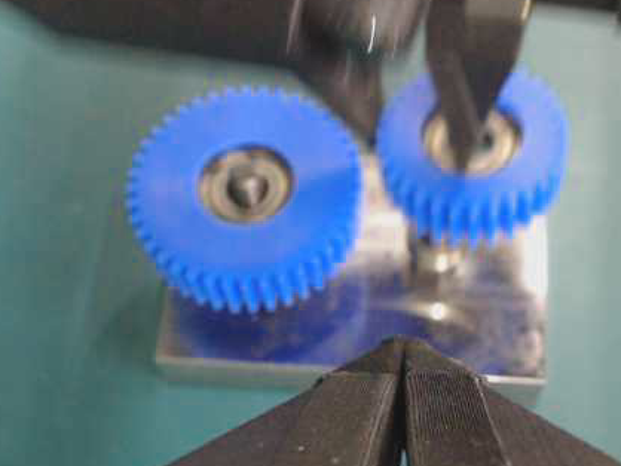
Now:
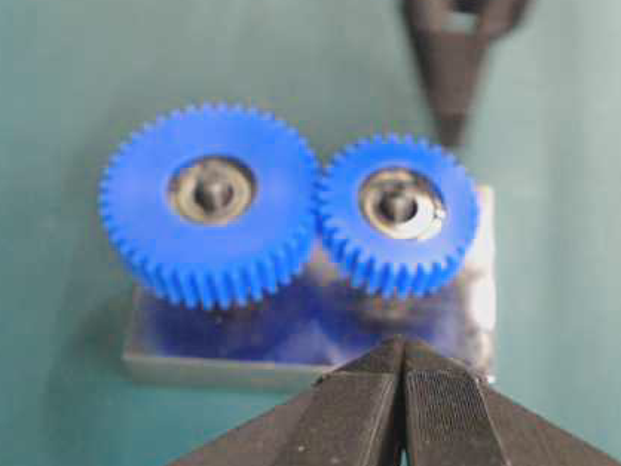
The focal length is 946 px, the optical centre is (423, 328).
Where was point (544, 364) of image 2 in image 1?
[600, 364]
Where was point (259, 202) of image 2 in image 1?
[296, 198]
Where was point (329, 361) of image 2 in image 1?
hidden
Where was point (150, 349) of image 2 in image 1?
[183, 350]
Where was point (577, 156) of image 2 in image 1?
out of view
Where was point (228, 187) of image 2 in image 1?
[263, 182]
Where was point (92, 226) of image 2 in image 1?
[121, 211]
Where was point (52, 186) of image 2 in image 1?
[79, 168]
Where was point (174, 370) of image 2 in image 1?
[208, 372]
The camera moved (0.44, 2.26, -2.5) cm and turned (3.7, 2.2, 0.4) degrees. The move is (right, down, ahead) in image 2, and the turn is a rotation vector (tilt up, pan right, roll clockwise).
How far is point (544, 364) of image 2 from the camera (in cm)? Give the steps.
Same point in image 1: (600, 364)
Lens distortion: small
Corrected for the turn = (600, 364) rotated by (-3.7, -2.2, -0.4) degrees = (564, 424)
Parallax in y = 424 − 364 = 60 px
Pixels from centre = 424 − 328 = 96 px
Depth = (focal length × move down − pixels from centre × move ahead) ÷ parallax = (946 × 2.26 − 96 × (-2.5)) ÷ 60 = (2137.96 − (-240)) ÷ 60 = 2377.96 ÷ 60 = 39.6 cm
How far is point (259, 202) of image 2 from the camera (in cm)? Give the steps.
Same point in image 1: (296, 198)
Lens distortion: small
Corrected for the turn = (296, 198) rotated by (-3.7, -2.2, -0.4) degrees = (259, 260)
Parallax in y = 260 − 202 = 58 px
Pixels from centre = 260 − 328 = -68 px
Depth = (focal length × move down − pixels from centre × move ahead) ÷ parallax = (946 × 2.26 − (-68) × (-2.5)) ÷ 58 = (2137.96 − 170) ÷ 58 = 1967.96 ÷ 58 = 33.9 cm
